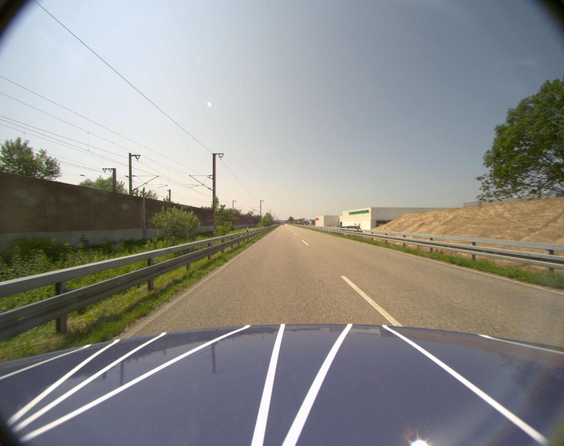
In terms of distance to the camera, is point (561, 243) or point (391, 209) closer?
point (561, 243)

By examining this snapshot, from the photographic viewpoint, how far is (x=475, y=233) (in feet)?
32.3

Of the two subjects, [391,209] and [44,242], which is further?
[391,209]

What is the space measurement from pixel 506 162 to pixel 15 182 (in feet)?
95.9

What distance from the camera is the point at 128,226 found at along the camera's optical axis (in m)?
12.9

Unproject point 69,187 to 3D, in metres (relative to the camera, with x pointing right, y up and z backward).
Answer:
(-10.11, 1.79, -9.38)

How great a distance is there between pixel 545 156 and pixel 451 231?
11.1 metres

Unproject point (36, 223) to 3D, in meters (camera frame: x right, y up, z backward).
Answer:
(-10.12, 0.08, -8.13)

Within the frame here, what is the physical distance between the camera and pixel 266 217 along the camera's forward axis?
74.0 m

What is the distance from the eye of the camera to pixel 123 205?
12492 mm

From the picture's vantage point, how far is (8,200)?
7.30 meters

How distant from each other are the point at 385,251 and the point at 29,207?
16110 mm

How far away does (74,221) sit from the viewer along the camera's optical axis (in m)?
9.56

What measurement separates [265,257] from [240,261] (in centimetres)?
131

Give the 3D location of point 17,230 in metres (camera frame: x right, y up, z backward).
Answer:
(-10.11, -0.20, -7.53)

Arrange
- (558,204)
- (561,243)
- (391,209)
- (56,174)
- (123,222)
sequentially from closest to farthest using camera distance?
(561,243), (558,204), (123,222), (56,174), (391,209)

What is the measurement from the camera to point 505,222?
931 centimetres

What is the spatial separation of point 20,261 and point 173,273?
5124mm

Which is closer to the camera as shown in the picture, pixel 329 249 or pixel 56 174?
pixel 329 249

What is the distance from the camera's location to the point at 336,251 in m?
11.1

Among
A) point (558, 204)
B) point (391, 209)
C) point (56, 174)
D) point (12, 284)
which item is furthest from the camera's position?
point (391, 209)

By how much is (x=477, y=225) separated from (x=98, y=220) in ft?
66.7

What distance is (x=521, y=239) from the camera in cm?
774
